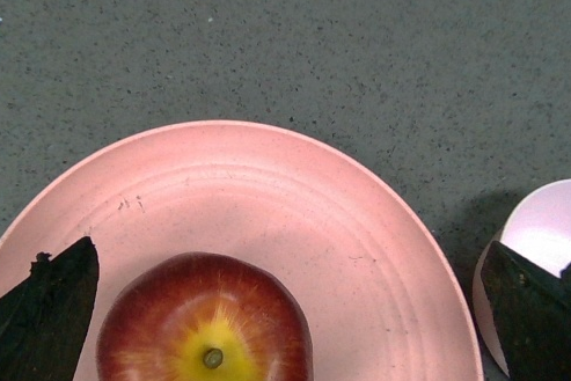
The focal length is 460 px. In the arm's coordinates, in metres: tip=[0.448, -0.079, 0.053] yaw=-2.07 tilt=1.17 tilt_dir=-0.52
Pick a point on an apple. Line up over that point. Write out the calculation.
Apple: pixel (204, 342)
Where the gripper would land: (264, 341)
Offset right in the picture: about -0.020 m
Offset up in the picture: about -0.001 m
Picture right, in the arm's axes = (cos(yaw), sin(yaw)) = (cos(-2.07), sin(-2.07)) = (-0.479, -0.878)
Picture up, in the arm's axes = (-sin(yaw), cos(yaw)) = (0.878, -0.479)
Move = offset right * picture right + offset up * picture up = -0.020 * (-0.479, -0.878) + (-0.001) * (0.878, -0.479) = (0.009, 0.018) m
New position = tip + move = (0.448, -0.079) + (0.009, 0.018) = (0.457, -0.061) m
Length of the move = sqrt(0.009^2 + 0.018^2) = 0.02012 m
Lined up before moving (within 0.02 m)? 0.02012 >= 0.02, so no
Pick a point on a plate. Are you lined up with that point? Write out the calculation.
Plate: pixel (263, 195)
Where the gripper would land: (264, 341)
Offset right in the picture: about 0.006 m
Offset up in the picture: about 0.091 m
Picture right, in the arm's axes = (cos(yaw), sin(yaw)) = (cos(-2.07), sin(-2.07)) = (-0.479, -0.878)
Picture up, in the arm's axes = (-sin(yaw), cos(yaw)) = (0.878, -0.479)
Move = offset right * picture right + offset up * picture up = 0.006 * (-0.479, -0.878) + 0.091 * (0.878, -0.479) = (0.077, -0.049) m
New position = tip + move = (0.448, -0.079) + (0.077, -0.049) = (0.525, -0.128) m
Length of the move = sqrt(0.077^2 + (-0.049)^2) = 0.091 m
Lined up (within 0.02 m)? 0.091 >= 0.02, so no
